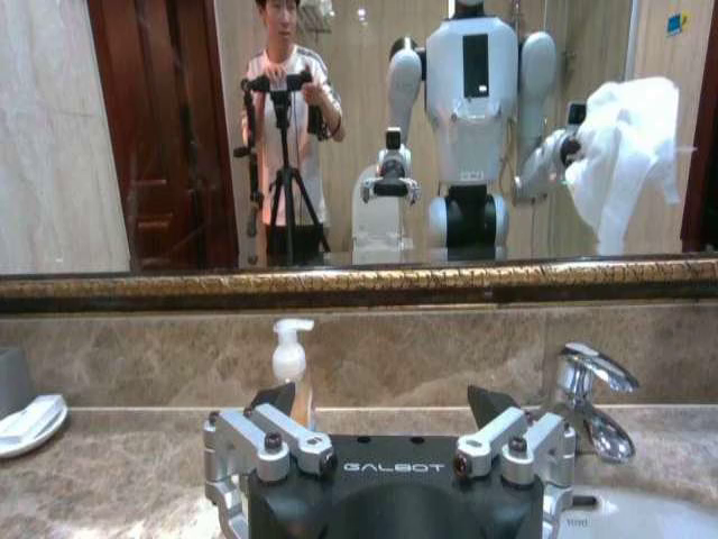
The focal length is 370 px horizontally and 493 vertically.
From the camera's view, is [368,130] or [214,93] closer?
[214,93]

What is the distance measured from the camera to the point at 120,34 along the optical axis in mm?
1770

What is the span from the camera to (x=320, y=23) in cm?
206.9

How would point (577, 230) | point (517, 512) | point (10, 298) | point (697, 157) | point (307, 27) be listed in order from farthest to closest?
point (577, 230), point (307, 27), point (697, 157), point (10, 298), point (517, 512)

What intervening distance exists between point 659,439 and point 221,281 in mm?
641

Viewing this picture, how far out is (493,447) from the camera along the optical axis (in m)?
0.123

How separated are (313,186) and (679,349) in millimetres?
1382

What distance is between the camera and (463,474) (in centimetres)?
11.5

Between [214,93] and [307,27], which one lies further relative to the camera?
[307,27]

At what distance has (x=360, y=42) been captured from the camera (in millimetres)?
2802

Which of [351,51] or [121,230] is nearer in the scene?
[121,230]

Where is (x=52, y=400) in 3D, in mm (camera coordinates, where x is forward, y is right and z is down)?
(580, -503, 156)

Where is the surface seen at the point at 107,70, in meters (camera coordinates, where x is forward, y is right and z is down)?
(1.097, -0.783, -0.458)

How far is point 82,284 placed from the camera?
1.863 ft

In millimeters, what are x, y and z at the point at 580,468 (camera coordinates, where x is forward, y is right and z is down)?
(465, 278, 191)

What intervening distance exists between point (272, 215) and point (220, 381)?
1.169 metres

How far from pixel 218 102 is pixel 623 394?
1.896m

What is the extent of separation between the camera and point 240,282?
1.798ft

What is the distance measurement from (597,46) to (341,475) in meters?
2.820

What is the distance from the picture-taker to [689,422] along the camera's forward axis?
1.678 feet

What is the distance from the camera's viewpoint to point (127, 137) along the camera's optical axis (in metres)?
1.742

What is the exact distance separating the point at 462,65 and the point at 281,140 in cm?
82.9

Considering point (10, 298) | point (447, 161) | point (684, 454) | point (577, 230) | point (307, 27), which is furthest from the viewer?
point (577, 230)
